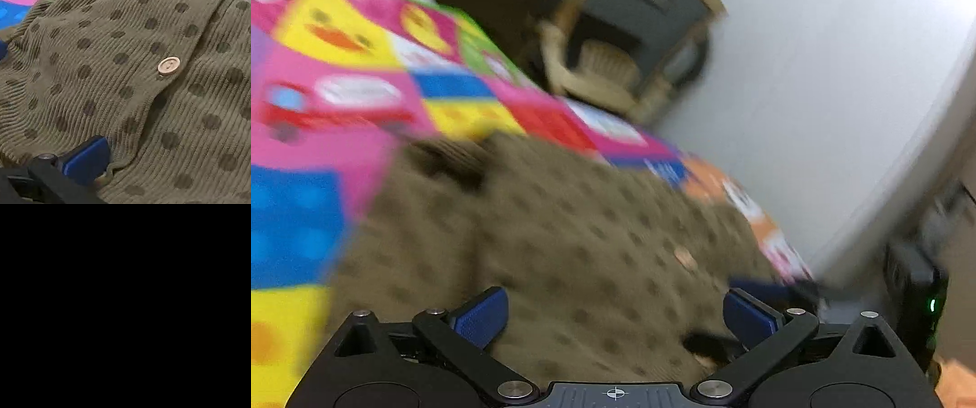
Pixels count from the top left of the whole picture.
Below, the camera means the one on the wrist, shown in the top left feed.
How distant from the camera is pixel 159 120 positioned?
0.14 m

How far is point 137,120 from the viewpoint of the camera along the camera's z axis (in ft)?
0.46

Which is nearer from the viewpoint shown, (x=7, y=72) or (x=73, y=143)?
(x=73, y=143)

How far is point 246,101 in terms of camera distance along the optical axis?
0.14 metres

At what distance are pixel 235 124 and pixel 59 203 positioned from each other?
9.8 centimetres

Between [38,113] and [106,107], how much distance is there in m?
0.05

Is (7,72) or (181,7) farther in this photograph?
(7,72)

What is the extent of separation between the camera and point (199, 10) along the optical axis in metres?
0.17

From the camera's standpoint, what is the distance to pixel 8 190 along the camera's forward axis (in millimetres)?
76

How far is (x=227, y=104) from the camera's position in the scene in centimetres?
14.1

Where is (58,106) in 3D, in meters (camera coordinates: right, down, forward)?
(-0.040, 0.003, 0.165)

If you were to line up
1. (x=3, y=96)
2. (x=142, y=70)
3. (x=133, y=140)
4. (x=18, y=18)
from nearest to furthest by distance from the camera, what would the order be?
(x=133, y=140) < (x=142, y=70) < (x=3, y=96) < (x=18, y=18)

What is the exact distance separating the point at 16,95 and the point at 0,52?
0.05m

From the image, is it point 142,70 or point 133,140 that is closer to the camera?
point 133,140

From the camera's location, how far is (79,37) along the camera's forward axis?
18.7cm

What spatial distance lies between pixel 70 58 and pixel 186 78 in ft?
0.25

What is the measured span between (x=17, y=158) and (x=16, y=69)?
8.2 centimetres

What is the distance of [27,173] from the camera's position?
92 millimetres

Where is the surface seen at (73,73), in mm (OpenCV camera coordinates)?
(-32, -17, 171)

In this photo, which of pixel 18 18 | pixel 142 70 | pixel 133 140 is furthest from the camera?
pixel 18 18

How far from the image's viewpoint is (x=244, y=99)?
0.455 feet

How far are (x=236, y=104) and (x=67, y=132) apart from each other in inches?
3.70

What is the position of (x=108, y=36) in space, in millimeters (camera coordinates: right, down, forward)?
(-11, -41, 181)
